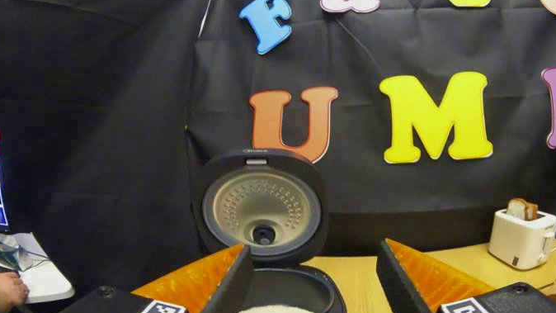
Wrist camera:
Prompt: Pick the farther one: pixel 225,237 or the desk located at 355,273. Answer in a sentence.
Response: It's the desk located at 355,273.

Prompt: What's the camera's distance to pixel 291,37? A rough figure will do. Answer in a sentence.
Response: The camera is 856 mm from pixel 291,37.

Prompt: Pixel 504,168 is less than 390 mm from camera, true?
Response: no

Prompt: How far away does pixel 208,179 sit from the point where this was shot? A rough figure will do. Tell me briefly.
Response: Around 383 mm.

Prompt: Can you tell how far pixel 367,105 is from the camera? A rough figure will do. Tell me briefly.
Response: About 728 mm.

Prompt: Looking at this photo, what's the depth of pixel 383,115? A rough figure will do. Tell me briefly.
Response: Somewhere near 706 mm.

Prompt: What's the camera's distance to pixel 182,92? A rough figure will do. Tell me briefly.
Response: Roughly 975 mm from the viewpoint.

